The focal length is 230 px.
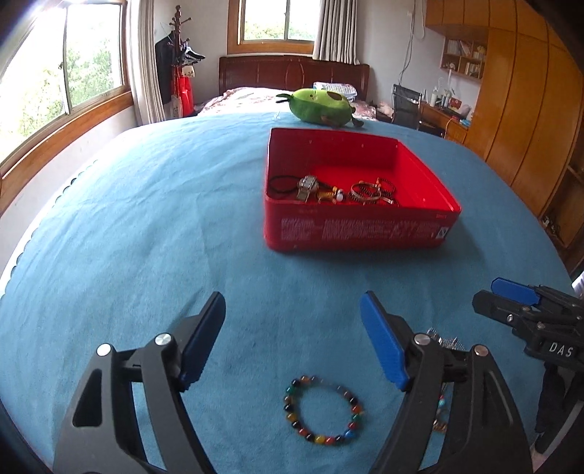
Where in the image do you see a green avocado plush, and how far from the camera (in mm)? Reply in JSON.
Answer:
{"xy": [321, 106], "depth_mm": 528}

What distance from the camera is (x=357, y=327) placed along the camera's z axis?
0.194 meters

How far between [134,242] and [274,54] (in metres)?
2.747

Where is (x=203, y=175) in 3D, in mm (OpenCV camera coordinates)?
(-155, -111, 356)

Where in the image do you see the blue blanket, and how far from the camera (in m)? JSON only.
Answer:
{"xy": [146, 219], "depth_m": 0.275}

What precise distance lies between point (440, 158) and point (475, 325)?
51.7 cm

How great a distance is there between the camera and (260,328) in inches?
7.42

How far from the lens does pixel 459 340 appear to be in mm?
178

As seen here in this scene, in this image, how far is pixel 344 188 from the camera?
0.350 meters

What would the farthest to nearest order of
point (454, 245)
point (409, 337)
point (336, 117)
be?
1. point (336, 117)
2. point (454, 245)
3. point (409, 337)

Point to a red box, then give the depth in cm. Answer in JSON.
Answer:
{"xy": [358, 226], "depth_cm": 23.0}

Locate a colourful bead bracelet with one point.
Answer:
(290,405)

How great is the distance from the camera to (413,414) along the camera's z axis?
0.039m

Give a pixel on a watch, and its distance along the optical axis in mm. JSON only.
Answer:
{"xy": [307, 186], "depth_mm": 314}

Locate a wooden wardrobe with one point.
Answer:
(529, 109)

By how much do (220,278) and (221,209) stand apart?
0.112m

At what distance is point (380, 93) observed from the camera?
229.7 centimetres

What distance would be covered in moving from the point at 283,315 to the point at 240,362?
0.060m

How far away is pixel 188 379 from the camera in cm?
6.0

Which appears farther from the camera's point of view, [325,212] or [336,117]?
[336,117]

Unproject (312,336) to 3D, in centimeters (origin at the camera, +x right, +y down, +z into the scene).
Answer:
(1.8, 8.6, 18.7)

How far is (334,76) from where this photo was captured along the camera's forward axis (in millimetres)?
2138

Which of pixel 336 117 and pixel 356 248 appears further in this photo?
pixel 336 117
